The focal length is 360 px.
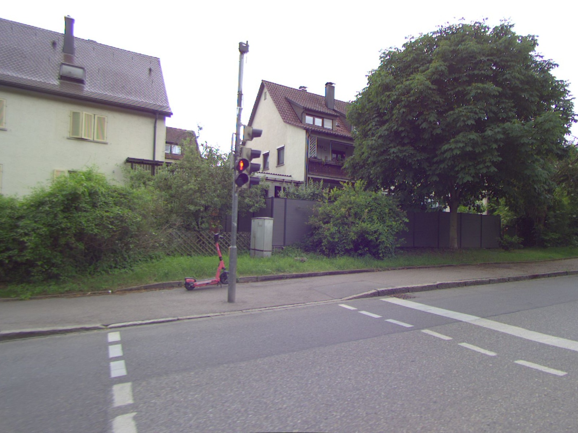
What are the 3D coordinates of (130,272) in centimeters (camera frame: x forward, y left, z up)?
(853, 378, -128)

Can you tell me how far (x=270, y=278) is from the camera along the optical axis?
9.53 m

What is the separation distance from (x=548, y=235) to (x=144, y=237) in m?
25.6

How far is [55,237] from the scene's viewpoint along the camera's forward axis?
7739 millimetres

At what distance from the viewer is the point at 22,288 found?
737cm

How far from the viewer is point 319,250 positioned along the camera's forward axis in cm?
1336

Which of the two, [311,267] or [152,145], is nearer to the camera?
[311,267]

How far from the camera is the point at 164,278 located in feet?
27.7

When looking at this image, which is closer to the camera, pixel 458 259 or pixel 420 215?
pixel 458 259

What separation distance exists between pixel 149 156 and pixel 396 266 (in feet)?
47.7

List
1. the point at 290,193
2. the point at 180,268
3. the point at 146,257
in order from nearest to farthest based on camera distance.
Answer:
the point at 180,268
the point at 146,257
the point at 290,193

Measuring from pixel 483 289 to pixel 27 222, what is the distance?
1049 centimetres

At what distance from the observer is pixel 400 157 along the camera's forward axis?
47.5ft

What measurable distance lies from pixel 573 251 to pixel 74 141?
84.8 ft

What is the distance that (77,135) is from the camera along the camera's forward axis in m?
17.9

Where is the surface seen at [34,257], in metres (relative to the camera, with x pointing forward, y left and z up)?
(7.76, 5.53, -0.86)

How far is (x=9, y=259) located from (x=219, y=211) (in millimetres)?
10257

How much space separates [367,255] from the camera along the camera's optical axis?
12.1m

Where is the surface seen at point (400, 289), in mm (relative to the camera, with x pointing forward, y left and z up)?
(8534, -2687, -1705)

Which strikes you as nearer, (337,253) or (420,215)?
(337,253)

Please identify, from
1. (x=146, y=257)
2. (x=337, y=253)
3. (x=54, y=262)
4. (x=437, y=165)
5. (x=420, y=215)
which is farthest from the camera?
(x=420, y=215)

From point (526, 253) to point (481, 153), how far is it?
7155 mm

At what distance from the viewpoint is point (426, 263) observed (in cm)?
1263
